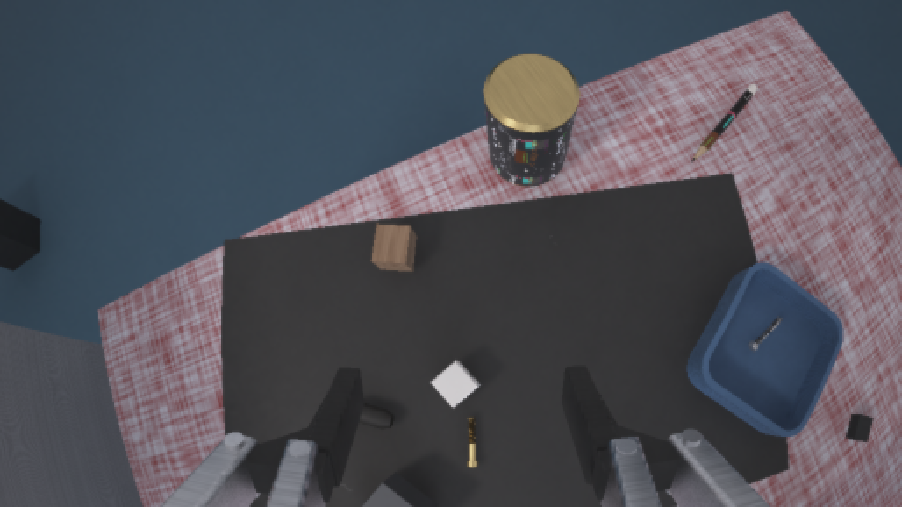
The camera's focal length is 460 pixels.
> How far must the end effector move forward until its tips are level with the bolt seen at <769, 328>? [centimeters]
21.1
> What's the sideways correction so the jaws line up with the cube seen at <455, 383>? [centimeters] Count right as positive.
-0.4
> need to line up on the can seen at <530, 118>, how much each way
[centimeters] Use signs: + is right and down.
+5.1, -6.2
